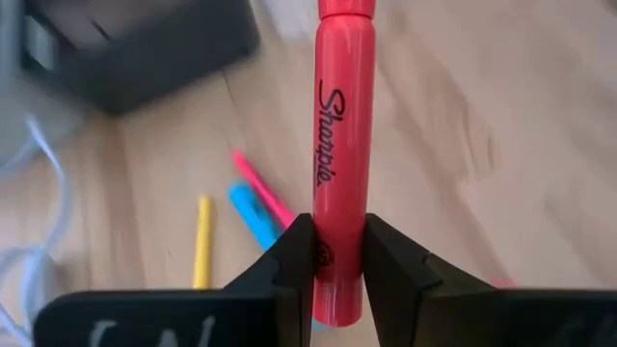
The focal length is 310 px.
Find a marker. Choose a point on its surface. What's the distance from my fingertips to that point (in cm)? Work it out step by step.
Where the fingertips would meet: pixel (340, 230), depth ~ 11.0 cm
Marker: pixel (345, 32), depth ~ 8.3 cm
Forward = object depth - fingertip depth = 8.3 - 11.0 = -2.7 cm
Right of the fingertips ~ -0.1 cm
Down from the fingertips ~ -5.7 cm
Distance = sqrt(forward**2 + right**2 + down**2) = sqrt((-2.7)**2 + (-0.1)**2 + (-5.7)**2) = 6.3 cm
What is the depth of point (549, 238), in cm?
20.7
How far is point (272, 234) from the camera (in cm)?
22.6
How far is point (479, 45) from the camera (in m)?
0.271
